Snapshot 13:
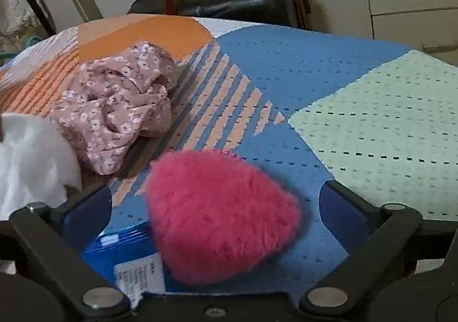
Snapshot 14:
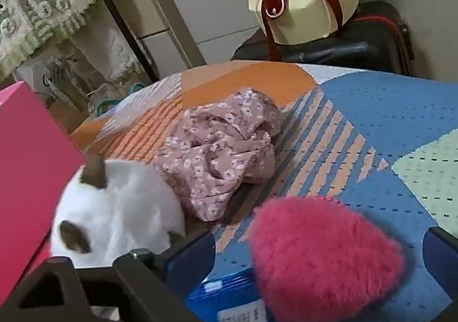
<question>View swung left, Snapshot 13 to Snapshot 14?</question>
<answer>yes</answer>
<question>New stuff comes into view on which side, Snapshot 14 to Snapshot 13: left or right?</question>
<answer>right</answer>
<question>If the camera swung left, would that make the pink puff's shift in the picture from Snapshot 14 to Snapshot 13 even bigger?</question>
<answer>no</answer>
